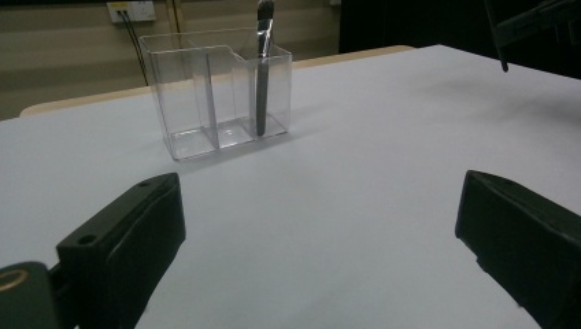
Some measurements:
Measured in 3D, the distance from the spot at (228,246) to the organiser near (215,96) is 13.2 centimeters.
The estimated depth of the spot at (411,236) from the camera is 21.3 centimeters.
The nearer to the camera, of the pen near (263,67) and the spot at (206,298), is the spot at (206,298).
